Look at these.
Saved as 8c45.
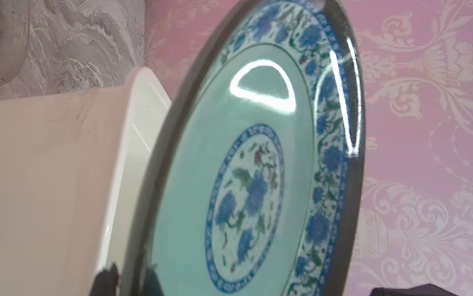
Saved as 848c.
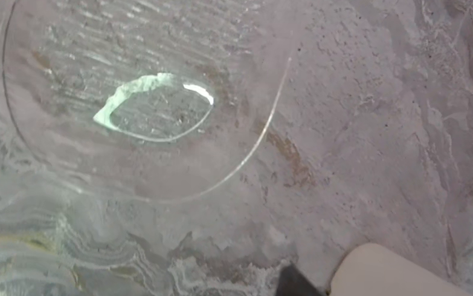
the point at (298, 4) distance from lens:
244 millimetres
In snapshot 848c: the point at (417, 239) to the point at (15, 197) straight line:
325 millimetres
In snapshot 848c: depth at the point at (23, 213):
179 millimetres
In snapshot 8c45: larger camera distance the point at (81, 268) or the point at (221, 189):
the point at (81, 268)
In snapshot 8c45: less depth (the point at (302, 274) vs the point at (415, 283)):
the point at (302, 274)
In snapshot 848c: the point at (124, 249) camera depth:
221 millimetres
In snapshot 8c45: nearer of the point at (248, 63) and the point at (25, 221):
the point at (248, 63)
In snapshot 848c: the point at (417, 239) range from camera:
395 millimetres
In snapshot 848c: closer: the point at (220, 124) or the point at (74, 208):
the point at (74, 208)
